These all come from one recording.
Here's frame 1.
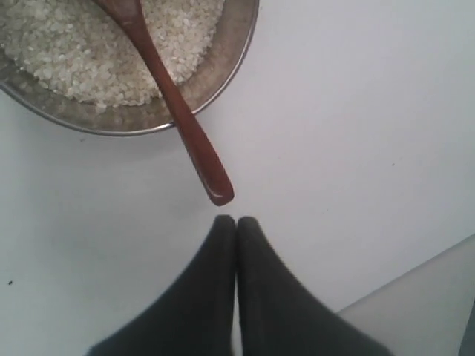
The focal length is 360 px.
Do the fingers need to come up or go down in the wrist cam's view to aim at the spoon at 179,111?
Up, in its own frame.
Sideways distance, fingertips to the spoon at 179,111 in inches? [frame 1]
Estimate: 1.1 inches to the left.
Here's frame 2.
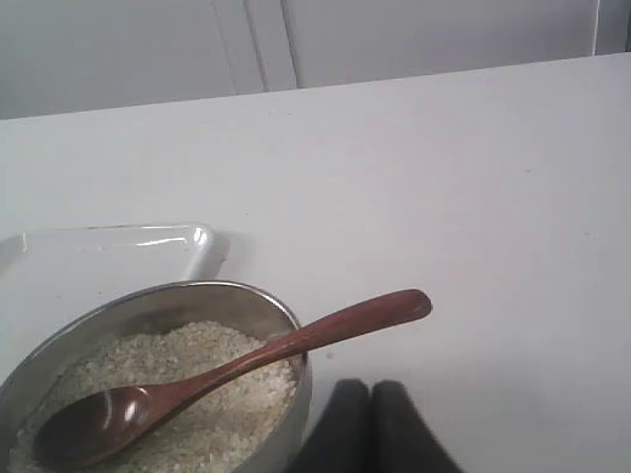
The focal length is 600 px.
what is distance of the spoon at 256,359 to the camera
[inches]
It's roughly 10.3 inches from the lens.
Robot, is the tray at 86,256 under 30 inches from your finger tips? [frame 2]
yes
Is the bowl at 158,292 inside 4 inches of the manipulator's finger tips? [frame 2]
no
